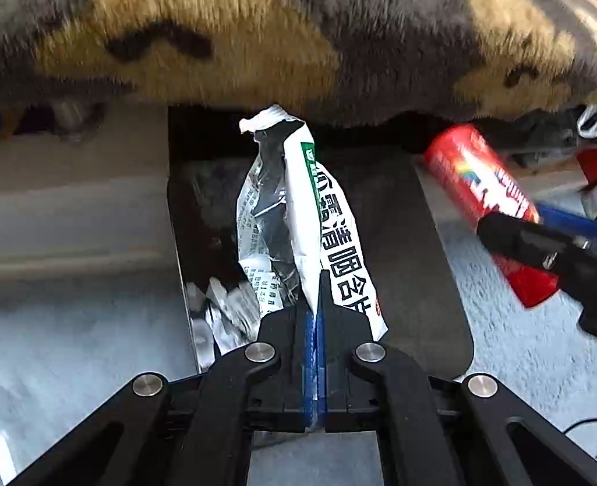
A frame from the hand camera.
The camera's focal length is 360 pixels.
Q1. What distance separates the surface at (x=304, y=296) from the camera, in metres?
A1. Approximately 0.105 metres.

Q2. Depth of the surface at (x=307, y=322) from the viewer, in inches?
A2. Approximately 3.8 inches.

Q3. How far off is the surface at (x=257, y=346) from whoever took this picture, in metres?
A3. Approximately 0.085 metres.

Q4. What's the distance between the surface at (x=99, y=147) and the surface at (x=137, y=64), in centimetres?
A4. Approximately 15.2 centimetres.

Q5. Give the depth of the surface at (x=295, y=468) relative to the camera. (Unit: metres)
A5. Approximately 0.392 metres.

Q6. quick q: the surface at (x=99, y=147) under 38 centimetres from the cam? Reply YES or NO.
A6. YES.

